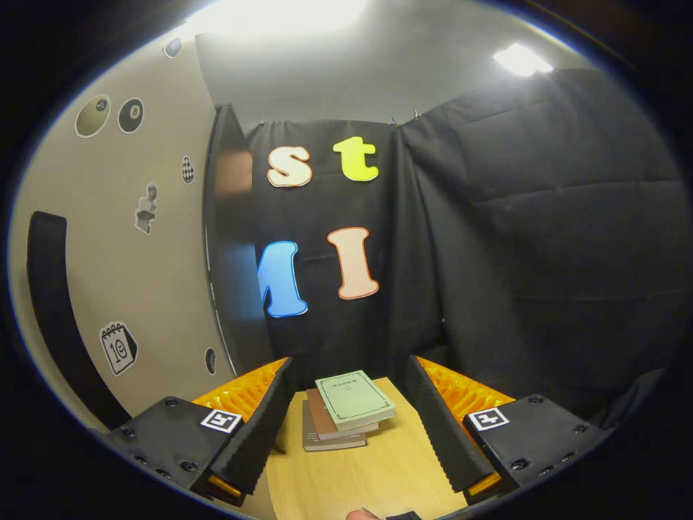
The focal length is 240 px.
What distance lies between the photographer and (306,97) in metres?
1.04

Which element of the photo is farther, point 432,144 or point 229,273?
point 432,144

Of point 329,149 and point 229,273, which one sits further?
point 329,149

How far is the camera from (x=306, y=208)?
0.89 metres

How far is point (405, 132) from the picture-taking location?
3.341 ft

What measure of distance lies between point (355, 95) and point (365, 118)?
205 millimetres

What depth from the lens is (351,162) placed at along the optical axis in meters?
0.98

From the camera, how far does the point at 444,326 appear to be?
0.83 metres

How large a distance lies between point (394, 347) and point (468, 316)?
1.078 feet

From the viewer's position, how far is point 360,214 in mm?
938

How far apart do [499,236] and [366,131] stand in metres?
0.88

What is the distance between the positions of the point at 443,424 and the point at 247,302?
496 millimetres

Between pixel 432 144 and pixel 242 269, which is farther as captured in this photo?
pixel 432 144

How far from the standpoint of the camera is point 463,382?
0.314 feet

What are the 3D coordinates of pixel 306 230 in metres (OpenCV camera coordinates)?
(-0.154, -0.131, 0.876)

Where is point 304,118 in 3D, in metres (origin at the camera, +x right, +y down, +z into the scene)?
(-0.227, -0.855, 1.002)

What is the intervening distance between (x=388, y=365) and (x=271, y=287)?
1.940ft

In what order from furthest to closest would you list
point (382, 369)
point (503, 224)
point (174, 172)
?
point (382, 369) > point (503, 224) > point (174, 172)

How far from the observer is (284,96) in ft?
3.34

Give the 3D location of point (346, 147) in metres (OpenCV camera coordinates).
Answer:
(-0.004, -0.611, 0.993)

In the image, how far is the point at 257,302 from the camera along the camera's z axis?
1.896ft

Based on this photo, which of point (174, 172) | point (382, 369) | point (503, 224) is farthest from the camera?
point (382, 369)

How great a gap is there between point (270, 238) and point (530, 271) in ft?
3.03
